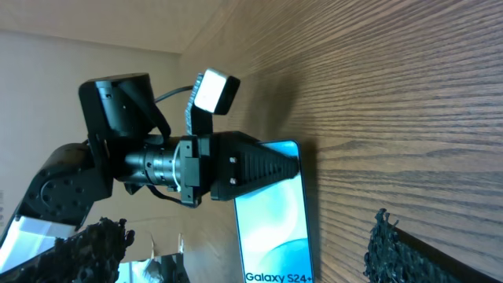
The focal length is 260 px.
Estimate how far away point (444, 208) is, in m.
0.157
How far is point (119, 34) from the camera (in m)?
0.729
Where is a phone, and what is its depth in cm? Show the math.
Position in the image: (271, 219)
Endpoints: (238, 233), (307, 226)
Size in the image = √((307 − 238)² + (233 − 226)²) = 69 px
Actual size ≈ 7.4 cm
Distance from the camera = focal length × actual size / size in the image = 260 × 7.4 / 69 = 27.9 cm
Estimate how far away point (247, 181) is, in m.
0.252
